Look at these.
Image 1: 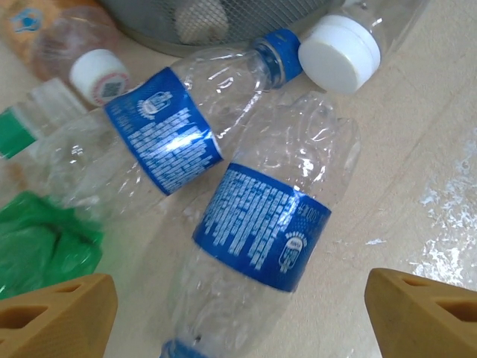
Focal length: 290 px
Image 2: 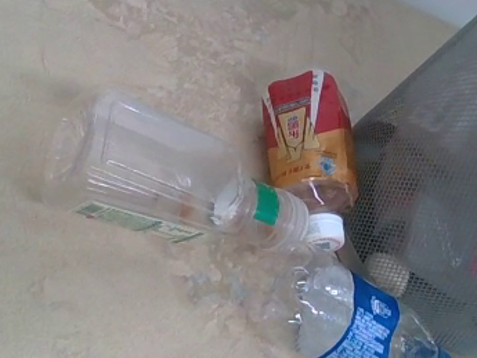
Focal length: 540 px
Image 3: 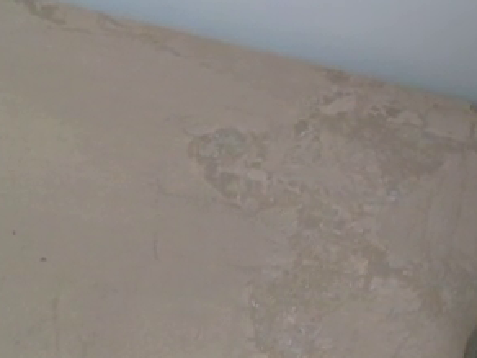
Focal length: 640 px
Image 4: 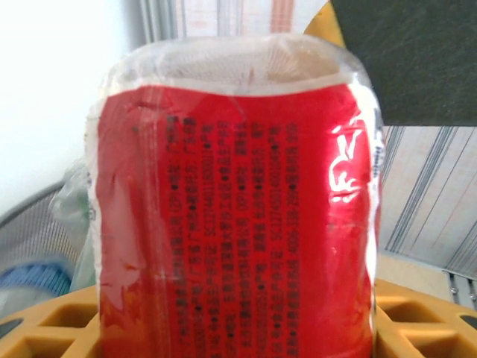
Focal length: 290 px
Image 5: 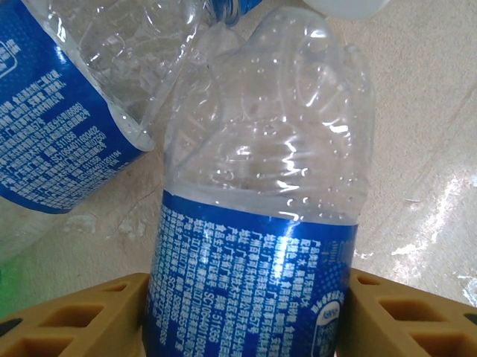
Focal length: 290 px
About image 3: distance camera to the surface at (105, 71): 20.4 inches
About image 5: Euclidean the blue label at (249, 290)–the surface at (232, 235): 0.5 inches
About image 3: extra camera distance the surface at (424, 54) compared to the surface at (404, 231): 5.3 inches
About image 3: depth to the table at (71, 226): 16.1 inches
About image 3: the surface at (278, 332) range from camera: 16.0 inches
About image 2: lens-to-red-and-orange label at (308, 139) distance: 14.6 inches
